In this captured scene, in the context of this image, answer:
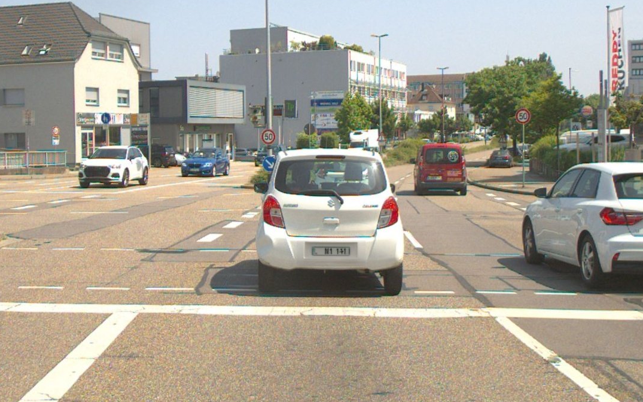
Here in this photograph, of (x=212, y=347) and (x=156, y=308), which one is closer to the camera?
(x=212, y=347)

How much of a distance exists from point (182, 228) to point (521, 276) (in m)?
8.44

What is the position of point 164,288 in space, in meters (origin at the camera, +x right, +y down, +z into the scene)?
(-1.75, 0.93, 10.79)

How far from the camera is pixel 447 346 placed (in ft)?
25.9

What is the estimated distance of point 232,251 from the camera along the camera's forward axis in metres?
14.7

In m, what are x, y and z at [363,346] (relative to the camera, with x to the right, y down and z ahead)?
(0.33, 1.10, 7.77)

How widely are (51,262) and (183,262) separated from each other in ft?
5.96

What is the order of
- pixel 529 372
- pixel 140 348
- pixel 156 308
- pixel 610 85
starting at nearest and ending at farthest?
pixel 529 372, pixel 140 348, pixel 156 308, pixel 610 85

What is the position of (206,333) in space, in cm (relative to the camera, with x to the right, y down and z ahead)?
(-97, 106, 819)

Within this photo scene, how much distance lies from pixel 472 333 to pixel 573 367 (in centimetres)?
135

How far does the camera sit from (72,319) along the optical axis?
29.0ft

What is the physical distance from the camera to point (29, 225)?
19.0 m

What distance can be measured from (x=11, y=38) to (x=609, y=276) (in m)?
70.5

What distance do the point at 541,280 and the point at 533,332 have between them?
144 inches

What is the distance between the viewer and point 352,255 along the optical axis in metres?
10.2

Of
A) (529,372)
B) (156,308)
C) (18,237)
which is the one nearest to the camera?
(529,372)

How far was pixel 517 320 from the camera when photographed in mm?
9001

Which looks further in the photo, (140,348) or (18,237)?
(18,237)

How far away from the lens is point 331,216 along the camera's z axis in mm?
10041

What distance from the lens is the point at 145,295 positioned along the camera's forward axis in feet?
33.7

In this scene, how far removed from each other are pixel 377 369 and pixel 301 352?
836 mm

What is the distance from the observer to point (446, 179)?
34.0 m

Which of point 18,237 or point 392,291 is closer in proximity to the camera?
point 392,291
